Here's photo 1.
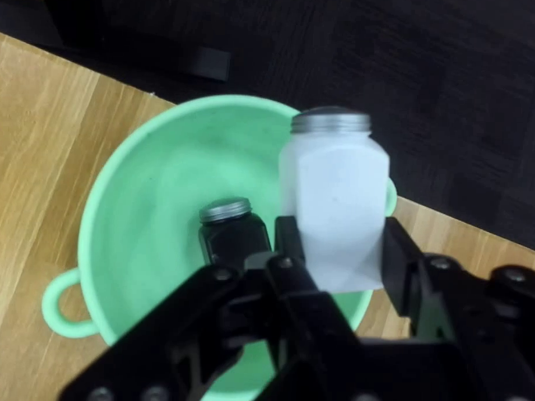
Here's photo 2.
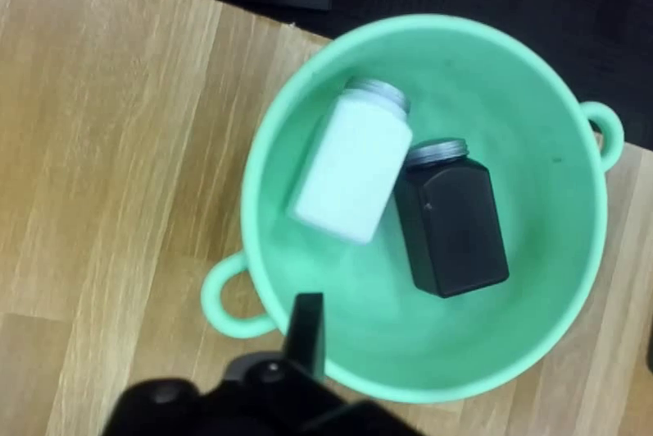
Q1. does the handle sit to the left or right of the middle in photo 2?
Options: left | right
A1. right

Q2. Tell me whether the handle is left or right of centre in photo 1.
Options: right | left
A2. left

